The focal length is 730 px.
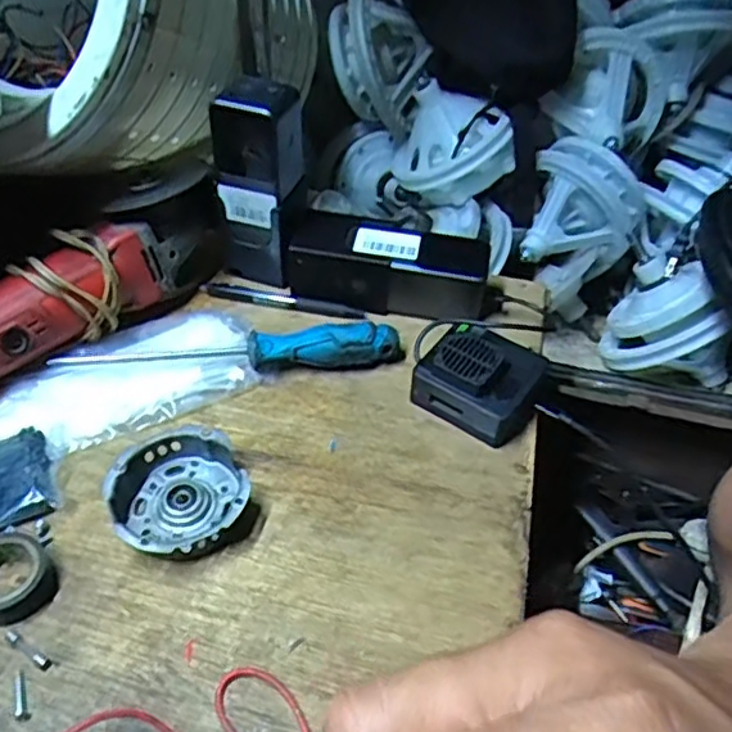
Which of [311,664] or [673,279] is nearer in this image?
[311,664]

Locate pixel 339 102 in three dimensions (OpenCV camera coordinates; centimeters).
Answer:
(-2.8, -28.2, 78.5)

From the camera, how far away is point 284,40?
642 millimetres

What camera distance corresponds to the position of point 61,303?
519mm

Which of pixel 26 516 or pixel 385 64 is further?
pixel 385 64

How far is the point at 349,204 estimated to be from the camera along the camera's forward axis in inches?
31.51

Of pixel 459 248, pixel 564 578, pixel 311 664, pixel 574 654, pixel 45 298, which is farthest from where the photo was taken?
pixel 564 578

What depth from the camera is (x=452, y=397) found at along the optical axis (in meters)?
0.507

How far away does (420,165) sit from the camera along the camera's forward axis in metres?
0.756

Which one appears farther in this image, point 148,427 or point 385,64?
point 385,64

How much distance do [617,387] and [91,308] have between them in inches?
19.83

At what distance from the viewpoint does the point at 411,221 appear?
0.756 metres

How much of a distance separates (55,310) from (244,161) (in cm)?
17.2

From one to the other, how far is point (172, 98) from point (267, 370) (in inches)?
8.55

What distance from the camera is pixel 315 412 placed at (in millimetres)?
528

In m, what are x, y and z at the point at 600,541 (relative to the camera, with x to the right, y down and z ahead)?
(0.220, 0.165, 0.690)

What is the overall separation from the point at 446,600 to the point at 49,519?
0.825 ft

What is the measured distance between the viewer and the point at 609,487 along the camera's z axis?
2.362ft

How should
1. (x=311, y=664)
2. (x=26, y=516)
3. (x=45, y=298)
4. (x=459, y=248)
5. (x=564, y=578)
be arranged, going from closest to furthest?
(x=311, y=664)
(x=26, y=516)
(x=45, y=298)
(x=459, y=248)
(x=564, y=578)

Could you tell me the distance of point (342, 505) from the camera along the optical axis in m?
0.479

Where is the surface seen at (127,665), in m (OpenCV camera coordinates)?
(-0.132, 0.166, 0.406)

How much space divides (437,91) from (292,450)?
1.377 feet

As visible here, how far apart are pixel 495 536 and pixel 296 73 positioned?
46.4 cm
